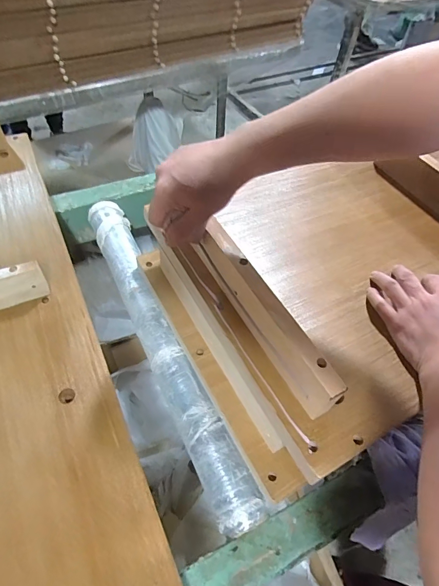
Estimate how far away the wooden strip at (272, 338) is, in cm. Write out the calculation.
Edges: (206, 231), (332, 407)
Real size ≈ 22.4 cm
Size in pixels = √((332 − 206)² + (407 − 231)²) = 216 px
Focal length ≈ 360 px
Depth = focal length × real size ÷ size in pixels = 360 × 22.4 ÷ 216 = 37.3 cm
